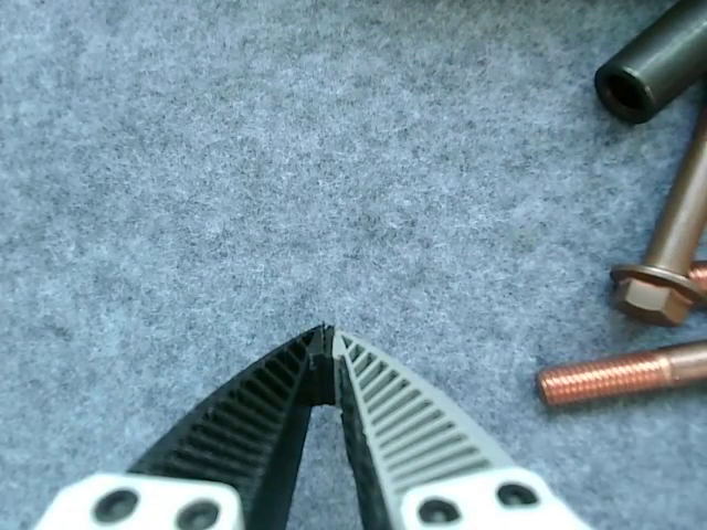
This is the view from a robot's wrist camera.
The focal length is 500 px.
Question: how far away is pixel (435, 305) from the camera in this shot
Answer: Pixel (435, 305) sits about 12.9 cm away.

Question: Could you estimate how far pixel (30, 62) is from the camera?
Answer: It's roughly 14.0 cm from the lens.

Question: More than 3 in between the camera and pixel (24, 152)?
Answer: yes

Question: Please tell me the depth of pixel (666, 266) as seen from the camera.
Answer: About 11.4 cm from the camera.

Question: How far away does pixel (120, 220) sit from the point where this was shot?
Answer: The camera is 13.6 cm from pixel (120, 220).

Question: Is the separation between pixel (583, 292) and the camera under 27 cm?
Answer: yes

